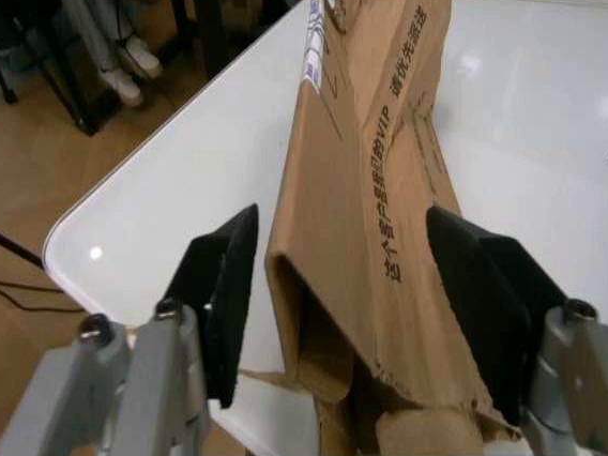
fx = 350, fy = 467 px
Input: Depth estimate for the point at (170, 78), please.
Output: 192.3 centimetres, roughly.
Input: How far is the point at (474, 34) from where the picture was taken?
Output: I'd say 31.1 centimetres.
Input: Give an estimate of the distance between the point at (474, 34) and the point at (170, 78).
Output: Approximately 190.6 centimetres.
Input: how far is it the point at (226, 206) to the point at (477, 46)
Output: I'd say 24.4 centimetres.
